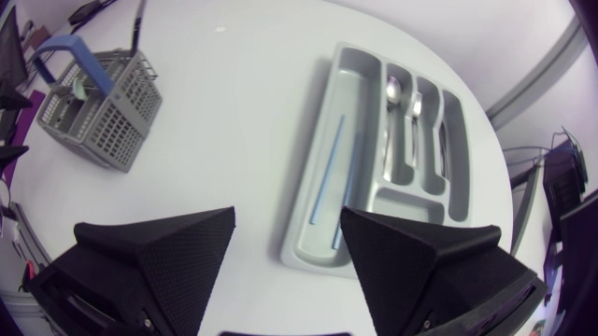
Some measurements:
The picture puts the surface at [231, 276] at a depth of 22.8 centimetres.
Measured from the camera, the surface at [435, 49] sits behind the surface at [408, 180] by 26.7 centimetres.
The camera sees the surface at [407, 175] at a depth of 26.5 centimetres.
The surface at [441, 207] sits 24.6 centimetres from the camera.
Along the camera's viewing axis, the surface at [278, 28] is 41.8 centimetres out.
